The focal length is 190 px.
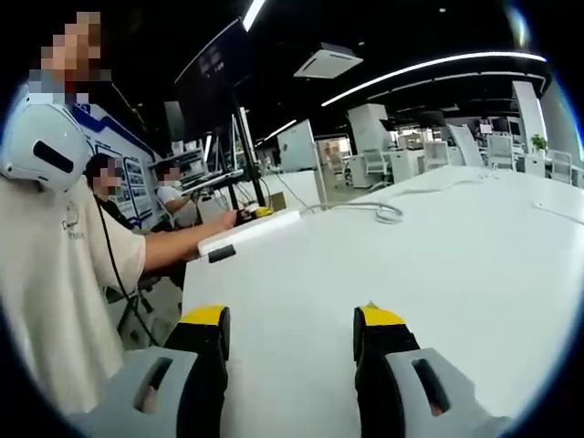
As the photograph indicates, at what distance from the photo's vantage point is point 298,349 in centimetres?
11.6

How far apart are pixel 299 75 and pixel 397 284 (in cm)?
369.8

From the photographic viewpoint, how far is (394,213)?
31.8cm

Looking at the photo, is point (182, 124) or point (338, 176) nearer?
point (182, 124)

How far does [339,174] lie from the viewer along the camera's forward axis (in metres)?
4.882

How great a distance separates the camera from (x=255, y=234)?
37.5cm

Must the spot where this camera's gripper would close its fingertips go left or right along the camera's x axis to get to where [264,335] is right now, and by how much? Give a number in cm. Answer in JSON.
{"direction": "left", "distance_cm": 3.3}

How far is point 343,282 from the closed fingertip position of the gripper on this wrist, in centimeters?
6.7

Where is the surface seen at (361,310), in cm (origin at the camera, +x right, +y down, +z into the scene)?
(3.9, 4.9, 9.2)

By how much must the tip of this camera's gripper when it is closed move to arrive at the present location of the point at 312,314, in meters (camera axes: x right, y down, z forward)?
(0.007, 0.023, 0.021)

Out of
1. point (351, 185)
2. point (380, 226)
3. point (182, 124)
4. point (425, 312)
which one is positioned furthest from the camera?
point (351, 185)

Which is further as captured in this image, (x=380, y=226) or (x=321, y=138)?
(x=321, y=138)

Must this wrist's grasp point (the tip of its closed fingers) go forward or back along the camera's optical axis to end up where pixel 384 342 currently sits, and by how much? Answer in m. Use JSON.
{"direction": "back", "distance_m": 0.064}

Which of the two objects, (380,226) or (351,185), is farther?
(351,185)

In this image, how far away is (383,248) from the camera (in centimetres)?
22.0

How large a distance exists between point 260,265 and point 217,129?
1.211 meters

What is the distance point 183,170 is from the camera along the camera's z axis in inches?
159.05

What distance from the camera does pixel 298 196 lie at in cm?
193.5

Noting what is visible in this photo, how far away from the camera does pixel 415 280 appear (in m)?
0.148

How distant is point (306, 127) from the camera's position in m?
2.131

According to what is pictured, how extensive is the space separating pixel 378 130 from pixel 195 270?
245.19 inches

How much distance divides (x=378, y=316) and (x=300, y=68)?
3535 mm

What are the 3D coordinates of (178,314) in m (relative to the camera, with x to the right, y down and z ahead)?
(-0.940, 0.770, 1.265)

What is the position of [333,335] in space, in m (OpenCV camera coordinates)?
(0.031, 0.084, 0.122)

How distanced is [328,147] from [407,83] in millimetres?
3104

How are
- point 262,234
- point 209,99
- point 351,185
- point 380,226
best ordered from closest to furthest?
1. point 380,226
2. point 262,234
3. point 209,99
4. point 351,185

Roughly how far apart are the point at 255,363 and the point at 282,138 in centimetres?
296.8
